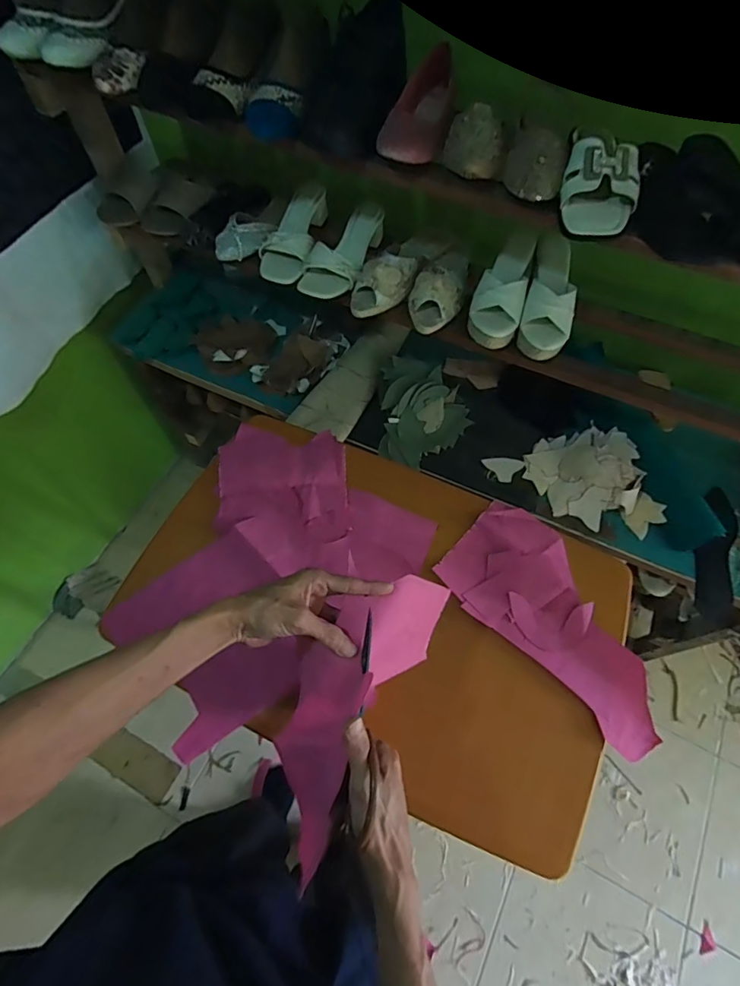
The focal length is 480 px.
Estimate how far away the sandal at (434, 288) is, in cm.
83.6
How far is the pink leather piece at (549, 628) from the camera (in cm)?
75.3
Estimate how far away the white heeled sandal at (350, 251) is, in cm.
88.3
